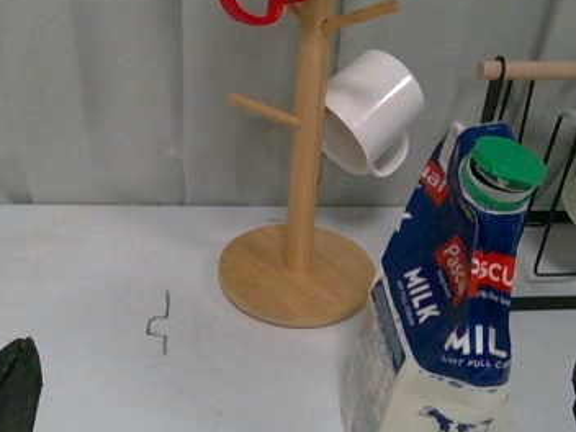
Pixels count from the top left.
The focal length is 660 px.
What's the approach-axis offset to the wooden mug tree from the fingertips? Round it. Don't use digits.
Fourteen inches
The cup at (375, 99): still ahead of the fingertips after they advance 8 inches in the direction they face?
Yes
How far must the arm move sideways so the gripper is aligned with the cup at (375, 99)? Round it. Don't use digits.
Right by four inches
